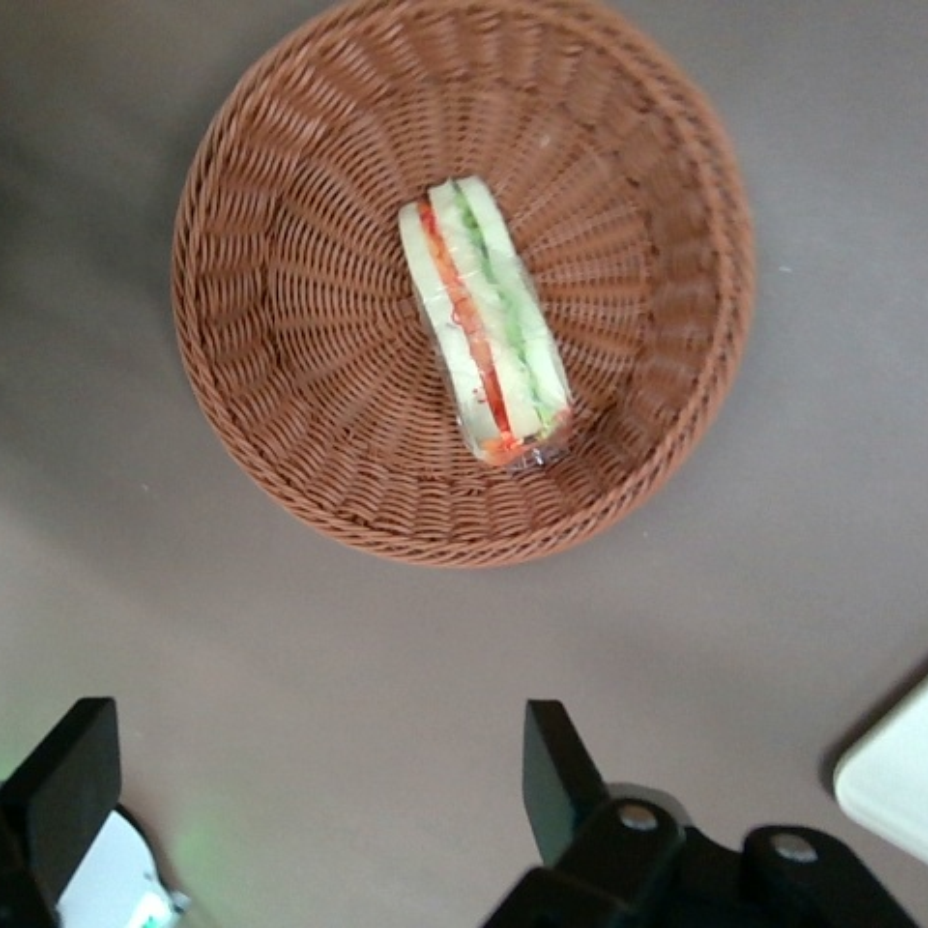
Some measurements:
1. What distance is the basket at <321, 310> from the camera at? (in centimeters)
43.1 cm
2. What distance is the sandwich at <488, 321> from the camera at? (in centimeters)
34.0 cm
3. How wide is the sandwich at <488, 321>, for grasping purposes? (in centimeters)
4.8 cm
